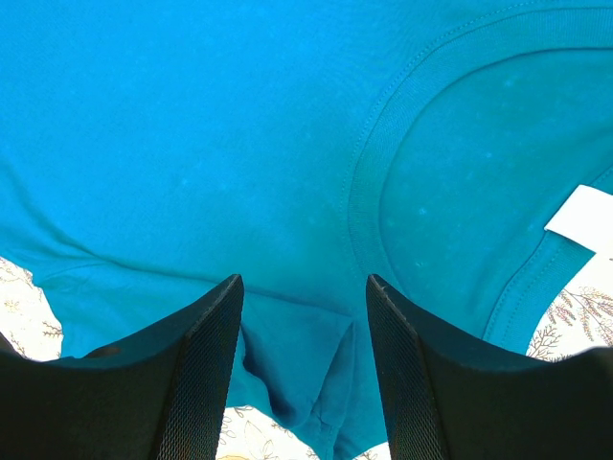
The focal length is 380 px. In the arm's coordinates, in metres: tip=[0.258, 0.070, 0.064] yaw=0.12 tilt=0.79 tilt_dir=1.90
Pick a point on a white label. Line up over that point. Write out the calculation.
White label: pixel (584, 219)
Where the gripper would land: (325, 260)
Error right in the image ~ 0.119 m
Error up in the image ~ 0.024 m
Image right, in the arm's axes = (cos(yaw), sin(yaw)) = (cos(0.12), sin(0.12)) = (0.993, 0.120)
Image up, in the arm's axes = (-sin(yaw), cos(yaw)) = (-0.120, 0.993)
Move = error right * image right + error up * image up = 0.119 * (0.993, 0.120) + 0.024 * (-0.120, 0.993) = (0.115, 0.038) m
Target = tip + move = (0.258, 0.070) + (0.115, 0.038) = (0.373, 0.108) m
Length of the move = sqrt(0.115**2 + 0.038**2) = 0.121 m
Lined up before the move (within 0.02 m)? 0.121 >= 0.02, so no
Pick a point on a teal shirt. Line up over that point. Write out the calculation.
Teal shirt: pixel (305, 148)
Where the gripper would land: (325, 260)
Error right in the image ~ -0.011 m
Error up in the image ~ 0.059 m
Image right, in the arm's axes = (cos(yaw), sin(yaw)) = (cos(0.12), sin(0.12)) = (0.993, 0.120)
Image up, in the arm's axes = (-sin(yaw), cos(yaw)) = (-0.120, 0.993)
Move = error right * image right + error up * image up = -0.011 * (0.993, 0.120) + 0.059 * (-0.120, 0.993) = (-0.018, 0.057) m
Target = tip + move = (0.258, 0.070) + (-0.018, 0.057) = (0.240, 0.127) m
Length of the move = sqrt((-0.018)**2 + 0.057**2) = 0.060 m
Lined up before the move (within 0.02 m)? 0.060 >= 0.02, so no
